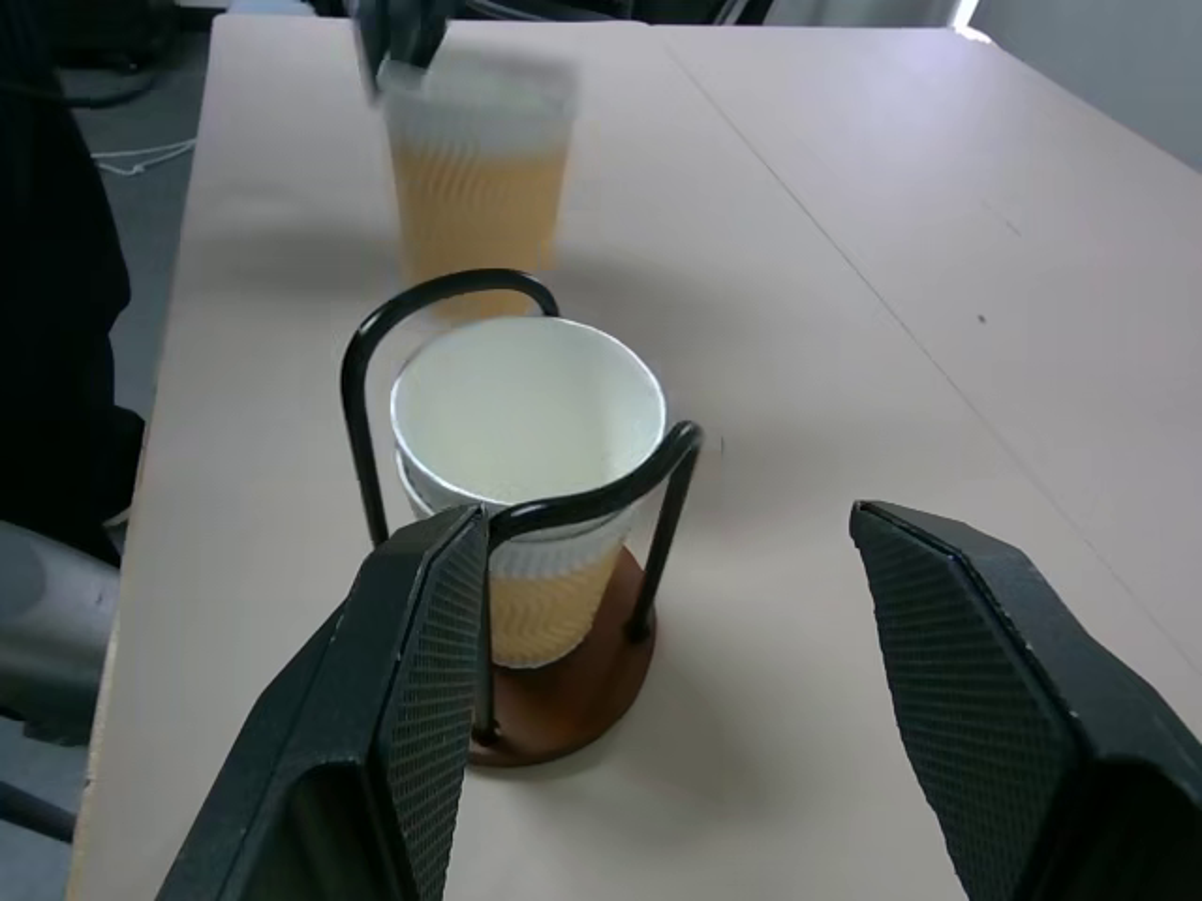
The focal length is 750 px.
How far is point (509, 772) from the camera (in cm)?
23.8
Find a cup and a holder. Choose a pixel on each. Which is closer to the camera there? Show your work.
Cup: pixel (477, 122), depth ~ 27.2 cm
Holder: pixel (536, 714), depth ~ 24.1 cm
Compare the depths: 24.1 < 27.2
Answer: holder
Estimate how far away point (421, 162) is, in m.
0.29
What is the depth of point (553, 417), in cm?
22.1
